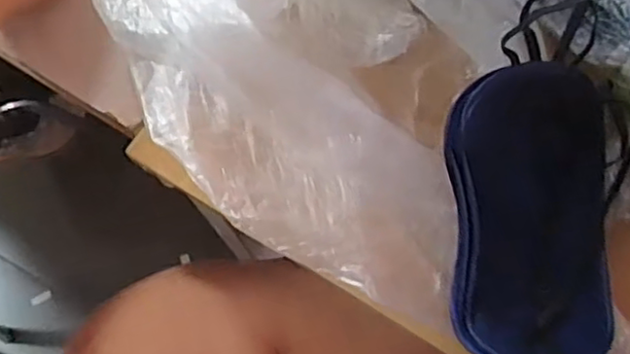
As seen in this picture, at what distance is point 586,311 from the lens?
1.213 feet

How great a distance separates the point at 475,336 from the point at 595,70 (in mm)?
162

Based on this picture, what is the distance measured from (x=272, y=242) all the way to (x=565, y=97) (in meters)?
0.185

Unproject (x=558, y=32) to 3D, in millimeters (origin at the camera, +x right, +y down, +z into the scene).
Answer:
(136, -81, 366)

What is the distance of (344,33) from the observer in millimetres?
406

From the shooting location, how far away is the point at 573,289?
37.3 centimetres

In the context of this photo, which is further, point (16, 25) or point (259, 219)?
point (16, 25)

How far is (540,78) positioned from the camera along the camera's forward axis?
0.364 meters

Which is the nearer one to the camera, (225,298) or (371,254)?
(371,254)

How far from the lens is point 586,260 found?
1.241 feet

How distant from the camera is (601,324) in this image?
0.367 m

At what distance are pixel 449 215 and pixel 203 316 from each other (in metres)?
0.172

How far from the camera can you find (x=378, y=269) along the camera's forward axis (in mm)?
373

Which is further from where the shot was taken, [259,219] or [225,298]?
[225,298]

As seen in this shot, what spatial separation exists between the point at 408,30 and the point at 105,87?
206mm

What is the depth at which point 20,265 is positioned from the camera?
1.187 m

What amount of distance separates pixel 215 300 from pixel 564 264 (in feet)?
0.727

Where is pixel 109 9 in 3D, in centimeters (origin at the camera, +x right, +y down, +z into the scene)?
(-12.2, -10.0, 40.0)

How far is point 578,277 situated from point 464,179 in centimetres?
9.1

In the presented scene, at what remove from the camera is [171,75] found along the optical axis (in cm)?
42.0

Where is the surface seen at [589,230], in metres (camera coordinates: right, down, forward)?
(0.160, 0.031, 0.379)
